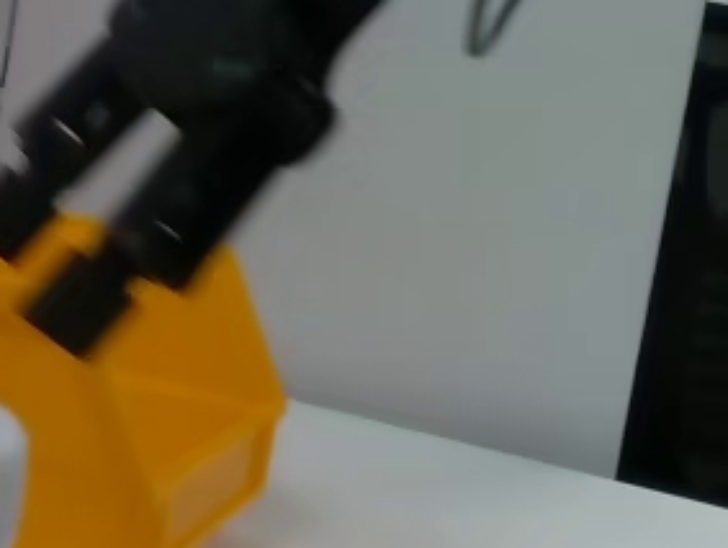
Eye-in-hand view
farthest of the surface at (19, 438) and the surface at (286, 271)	The surface at (286, 271)
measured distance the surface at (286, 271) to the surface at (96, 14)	0.186 m
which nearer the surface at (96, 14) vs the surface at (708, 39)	The surface at (96, 14)
